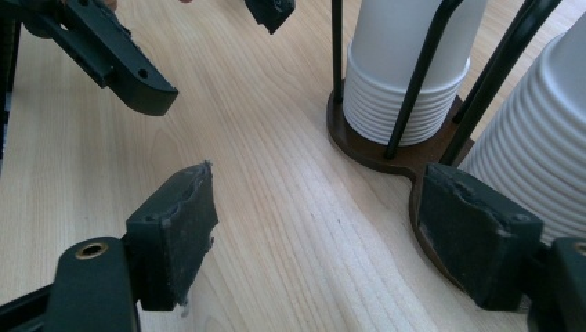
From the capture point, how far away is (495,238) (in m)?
0.064

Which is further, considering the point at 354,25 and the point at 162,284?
the point at 354,25

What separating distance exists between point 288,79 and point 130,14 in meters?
0.240

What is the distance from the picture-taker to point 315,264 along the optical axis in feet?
0.596

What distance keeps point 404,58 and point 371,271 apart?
0.122 metres

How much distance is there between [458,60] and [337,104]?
9.5 cm

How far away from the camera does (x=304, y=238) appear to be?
0.192m

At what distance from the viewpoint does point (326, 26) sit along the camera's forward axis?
327 millimetres

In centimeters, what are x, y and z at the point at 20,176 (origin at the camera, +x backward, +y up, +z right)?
(-23.7, -0.9, -21.6)

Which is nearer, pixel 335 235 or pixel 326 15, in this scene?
pixel 335 235

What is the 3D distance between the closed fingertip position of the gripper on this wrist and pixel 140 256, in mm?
64

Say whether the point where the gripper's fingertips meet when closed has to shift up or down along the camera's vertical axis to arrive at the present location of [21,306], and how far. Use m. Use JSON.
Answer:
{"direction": "down", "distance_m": 0.020}

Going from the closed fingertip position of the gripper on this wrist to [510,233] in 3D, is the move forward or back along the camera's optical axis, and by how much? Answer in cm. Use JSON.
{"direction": "back", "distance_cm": 5.0}

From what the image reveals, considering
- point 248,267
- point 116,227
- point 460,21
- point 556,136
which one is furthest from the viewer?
point 116,227

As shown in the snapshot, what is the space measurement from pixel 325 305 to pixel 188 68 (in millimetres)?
251

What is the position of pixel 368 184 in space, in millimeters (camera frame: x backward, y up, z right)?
(-211, -13, 53)

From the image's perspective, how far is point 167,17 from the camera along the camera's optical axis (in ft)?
1.177

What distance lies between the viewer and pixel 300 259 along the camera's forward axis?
18.4cm

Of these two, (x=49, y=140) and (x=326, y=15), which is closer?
(x=49, y=140)

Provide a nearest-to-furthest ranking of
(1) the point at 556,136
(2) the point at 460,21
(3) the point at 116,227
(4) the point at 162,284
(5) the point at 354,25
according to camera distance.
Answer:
(4) the point at 162,284 < (1) the point at 556,136 < (2) the point at 460,21 < (3) the point at 116,227 < (5) the point at 354,25

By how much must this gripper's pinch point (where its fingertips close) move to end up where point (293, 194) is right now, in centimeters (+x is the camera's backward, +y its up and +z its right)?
(-9.8, -1.4, -0.8)

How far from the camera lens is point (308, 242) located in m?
0.190

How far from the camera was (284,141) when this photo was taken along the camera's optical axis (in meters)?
0.238

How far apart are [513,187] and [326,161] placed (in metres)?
0.118

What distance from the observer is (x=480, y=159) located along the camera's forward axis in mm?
152

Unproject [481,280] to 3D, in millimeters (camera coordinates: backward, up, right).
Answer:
(-69, -26, 44)

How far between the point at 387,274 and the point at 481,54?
9.36 inches
